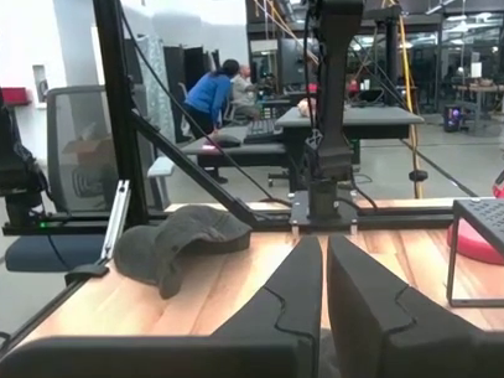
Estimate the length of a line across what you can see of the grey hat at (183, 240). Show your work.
Real size ≈ 17.6 cm
Edges: (127, 277), (226, 213)
Size in the image = sqrt((226 - 127)^2 + (277 - 213)^2) = 118 px
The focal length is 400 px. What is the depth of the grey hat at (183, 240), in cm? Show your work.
Depth = focal length * real size / size in the image = 400 * 17.6 / 118 = 59.7 cm
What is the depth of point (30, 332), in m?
0.48
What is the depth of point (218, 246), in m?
0.66
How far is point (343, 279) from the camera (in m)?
0.09
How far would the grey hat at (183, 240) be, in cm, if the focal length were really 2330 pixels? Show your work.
Depth = focal length * real size / size in the image = 2330 * 17.6 / 118 = 347.5 cm
